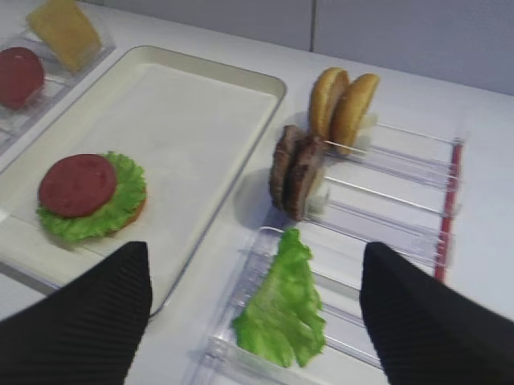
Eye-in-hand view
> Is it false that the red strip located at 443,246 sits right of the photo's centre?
no
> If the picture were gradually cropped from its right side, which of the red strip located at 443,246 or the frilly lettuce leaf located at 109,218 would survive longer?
the frilly lettuce leaf
